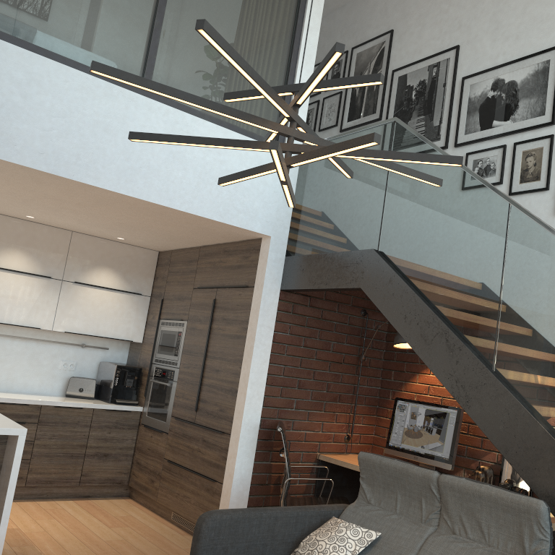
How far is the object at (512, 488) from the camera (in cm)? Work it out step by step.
Endpoints: (499, 483), (528, 495)
Actual span ≈ 20.9 cm
Apparent span = √((528 − 499)² + (495 − 483)²) = 31 px
Focal length ≈ 640 px
Depth = focal length × actual span / apparent span = 640 × 20.9 / 31 = 431.5 cm
